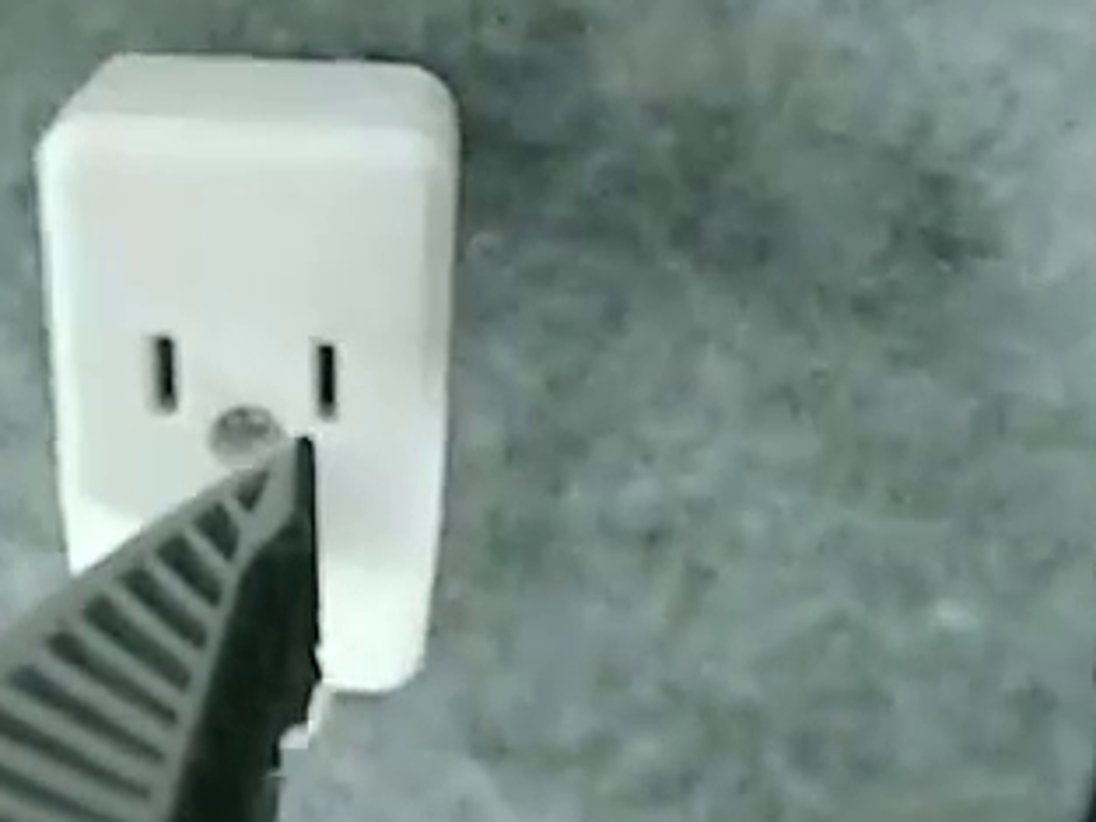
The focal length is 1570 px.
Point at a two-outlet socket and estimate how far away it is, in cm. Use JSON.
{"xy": [246, 215], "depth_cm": 11.9}
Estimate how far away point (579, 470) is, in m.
0.14
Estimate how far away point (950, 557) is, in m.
0.14
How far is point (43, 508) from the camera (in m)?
0.14
